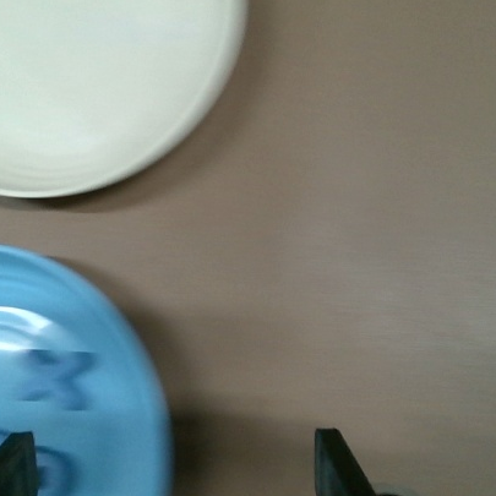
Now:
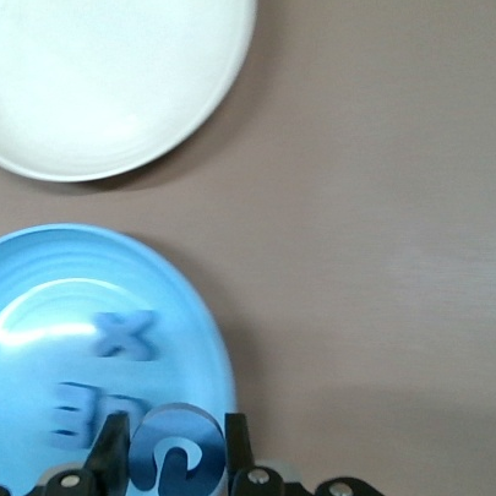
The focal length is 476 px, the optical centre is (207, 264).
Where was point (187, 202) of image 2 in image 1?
[143, 234]
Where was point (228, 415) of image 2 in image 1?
on the gripper
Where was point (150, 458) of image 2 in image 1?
moved
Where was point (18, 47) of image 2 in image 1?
out of view
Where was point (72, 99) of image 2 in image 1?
[26, 101]
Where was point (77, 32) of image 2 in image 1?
[42, 27]
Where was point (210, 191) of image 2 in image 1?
[169, 225]
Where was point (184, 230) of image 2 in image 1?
[135, 266]
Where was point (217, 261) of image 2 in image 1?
[169, 305]
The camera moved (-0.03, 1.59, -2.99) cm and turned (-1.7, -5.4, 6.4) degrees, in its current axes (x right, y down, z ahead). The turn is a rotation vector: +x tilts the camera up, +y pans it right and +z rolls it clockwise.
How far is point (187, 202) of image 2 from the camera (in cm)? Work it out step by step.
Match in image 1: (143, 234)
Lens distortion: small
Corrected for the turn = (143, 234) rotated by (1.7, 5.4, -6.4) degrees = (184, 225)
Disparity in y = 225 - 202 = 23 px
Pixels from centre = 225 - 264 = -39 px
Depth = (focal length * move down - pixels from centre * move ahead) / disparity = (476 * 1.59 - (-39) * (-2.99)) / 23 = (756.84 - 116.61) / 23 = 640.23 / 23 = 27.8 cm
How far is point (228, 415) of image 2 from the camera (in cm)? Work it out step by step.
Match in image 1: it moves with the camera, so can't triangulate
Depth ~ 15.4 cm
